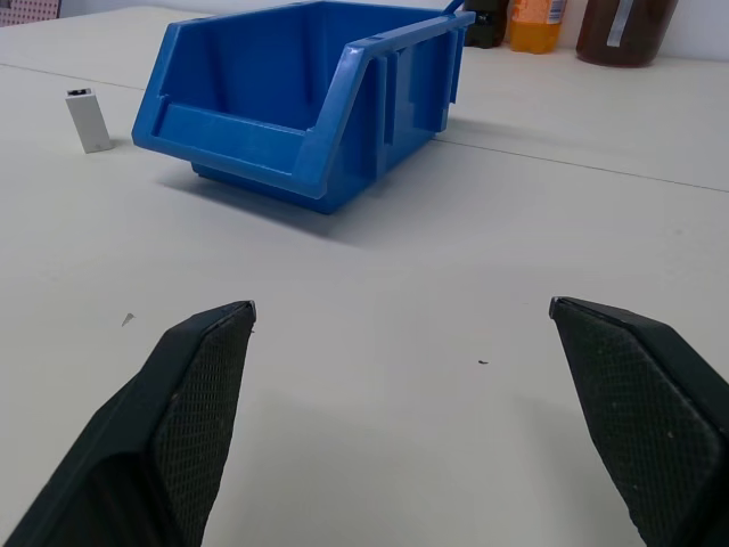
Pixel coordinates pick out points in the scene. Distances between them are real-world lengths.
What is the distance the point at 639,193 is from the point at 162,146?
0.265 meters

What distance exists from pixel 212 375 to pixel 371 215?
0.166 meters

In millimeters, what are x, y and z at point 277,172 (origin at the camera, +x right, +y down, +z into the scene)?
(-36, -45, 199)

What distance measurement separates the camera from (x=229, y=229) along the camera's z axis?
0.220 metres

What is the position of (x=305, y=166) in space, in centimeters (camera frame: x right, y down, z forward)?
(-2.3, -4.6, 19.4)

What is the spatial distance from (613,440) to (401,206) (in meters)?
0.177

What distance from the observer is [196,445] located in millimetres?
69

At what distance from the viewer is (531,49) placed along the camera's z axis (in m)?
0.568

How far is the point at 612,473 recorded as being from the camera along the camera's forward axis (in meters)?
0.079

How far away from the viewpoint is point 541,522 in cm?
10.5

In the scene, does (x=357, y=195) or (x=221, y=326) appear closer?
(x=221, y=326)

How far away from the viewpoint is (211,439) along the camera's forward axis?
0.075 meters

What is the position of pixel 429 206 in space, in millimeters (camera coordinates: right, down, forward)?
(38, -36, 242)

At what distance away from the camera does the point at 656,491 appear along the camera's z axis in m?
0.067

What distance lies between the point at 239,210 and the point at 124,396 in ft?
0.592

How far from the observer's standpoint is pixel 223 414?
82mm

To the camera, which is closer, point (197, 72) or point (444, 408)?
point (444, 408)

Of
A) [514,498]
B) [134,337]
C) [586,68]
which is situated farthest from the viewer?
[586,68]

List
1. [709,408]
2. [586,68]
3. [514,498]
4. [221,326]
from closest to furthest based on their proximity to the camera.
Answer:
[709,408], [221,326], [514,498], [586,68]

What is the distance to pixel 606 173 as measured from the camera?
0.277 metres

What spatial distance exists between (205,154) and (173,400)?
0.176 meters

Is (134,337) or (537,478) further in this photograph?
(134,337)

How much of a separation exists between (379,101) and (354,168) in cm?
3.5
